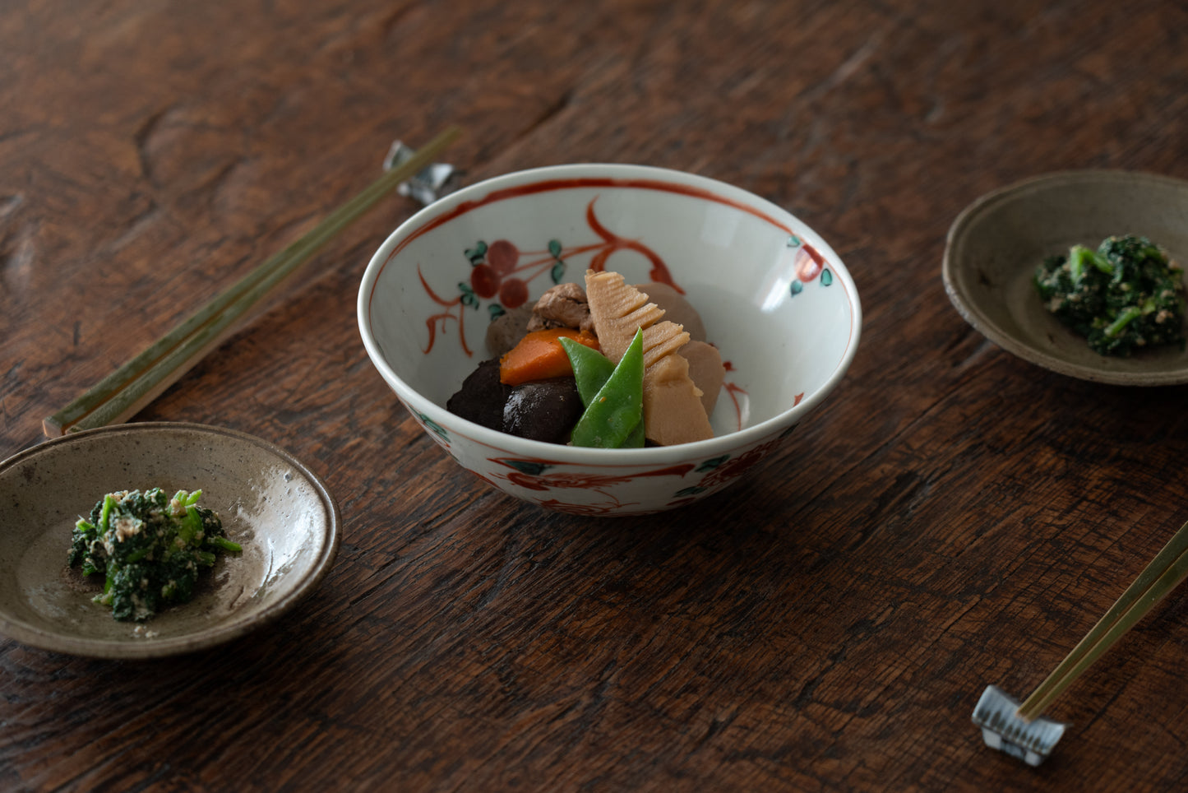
Give me the depth of the chopped green vegetable at (147, 548). Use cm. Approximately 40.4 cm.
Which lies at the greater depth: the white ceramic bowl at (644, 243) or the snow pea pod at (611, 398)? The white ceramic bowl.
What's the camera depth reading for the carrot slice at (541, 355), in cm? Approximately 45.0 cm.
What depth would a depth sensor at the camera report for the wooden chopstick at (220, 313), in cm? Approximately 50.9 cm.
